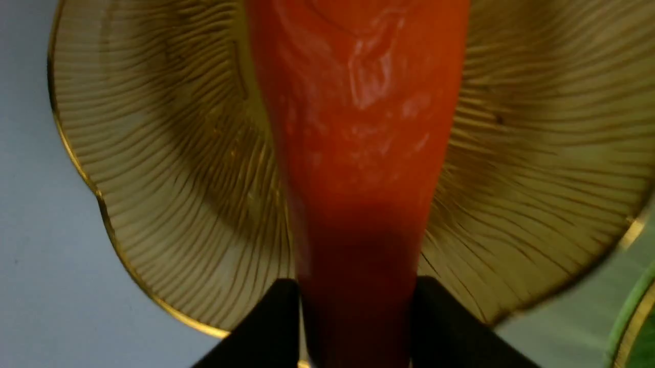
[INFO] distance from camera to the spot at pixel (385, 330): 10.1 centimetres
[INFO] nearest to cam (the spot at pixel (605, 144)|the spot at pixel (154, 333)): the spot at pixel (605, 144)
[INFO] which farther the spot at pixel (62, 188) or the spot at pixel (344, 284): the spot at pixel (62, 188)
